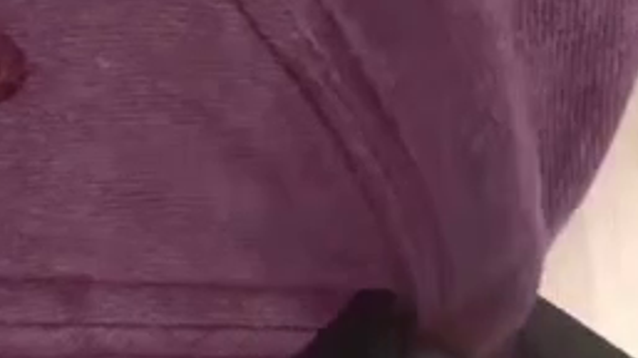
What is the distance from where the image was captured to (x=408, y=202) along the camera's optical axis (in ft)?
0.334

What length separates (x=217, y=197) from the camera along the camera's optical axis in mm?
110

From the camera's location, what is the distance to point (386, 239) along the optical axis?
0.348 ft

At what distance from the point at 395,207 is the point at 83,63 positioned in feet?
0.147

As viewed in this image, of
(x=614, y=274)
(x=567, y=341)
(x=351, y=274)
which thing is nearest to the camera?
(x=567, y=341)

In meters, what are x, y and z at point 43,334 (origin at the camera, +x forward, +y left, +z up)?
(0.115, 0.038, -0.022)

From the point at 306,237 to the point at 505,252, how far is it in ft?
0.090

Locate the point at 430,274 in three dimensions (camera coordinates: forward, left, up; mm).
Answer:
(101, -14, -12)

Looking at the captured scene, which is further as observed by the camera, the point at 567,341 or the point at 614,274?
the point at 614,274

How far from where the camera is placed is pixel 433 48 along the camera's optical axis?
0.319 ft

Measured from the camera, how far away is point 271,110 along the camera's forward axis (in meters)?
0.106

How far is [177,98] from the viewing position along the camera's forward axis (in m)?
0.107

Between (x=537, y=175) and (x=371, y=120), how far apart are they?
0.076ft

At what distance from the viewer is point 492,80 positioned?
97 millimetres

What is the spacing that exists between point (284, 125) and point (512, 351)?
4.1 cm

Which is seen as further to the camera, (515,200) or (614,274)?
(614,274)

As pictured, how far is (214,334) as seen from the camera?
0.114 meters

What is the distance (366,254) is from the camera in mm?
108

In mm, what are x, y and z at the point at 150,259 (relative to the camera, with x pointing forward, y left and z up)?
(113, 23, -11)

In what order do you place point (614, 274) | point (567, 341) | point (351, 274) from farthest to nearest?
point (614, 274), point (351, 274), point (567, 341)

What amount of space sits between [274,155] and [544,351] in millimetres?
44

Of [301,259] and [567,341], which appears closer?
[567,341]

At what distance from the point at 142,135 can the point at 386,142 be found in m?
0.033
